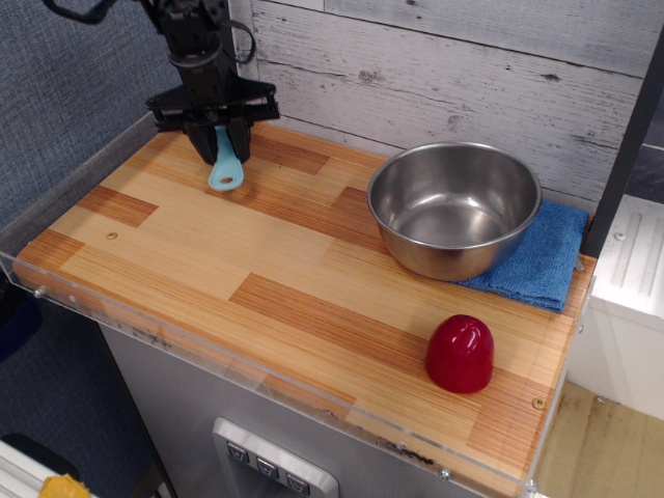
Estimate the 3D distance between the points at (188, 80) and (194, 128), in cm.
4.6
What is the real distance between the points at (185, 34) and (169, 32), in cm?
1.1
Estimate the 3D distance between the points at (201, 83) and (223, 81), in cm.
1.8
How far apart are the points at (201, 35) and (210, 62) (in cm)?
2.0
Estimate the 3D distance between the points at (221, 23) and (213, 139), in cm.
11.6
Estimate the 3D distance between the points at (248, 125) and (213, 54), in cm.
7.0
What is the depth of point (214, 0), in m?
0.434
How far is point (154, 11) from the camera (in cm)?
43.3
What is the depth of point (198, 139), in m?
0.515
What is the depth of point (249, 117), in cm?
51.1
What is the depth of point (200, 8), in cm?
42.9
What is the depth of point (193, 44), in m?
0.443
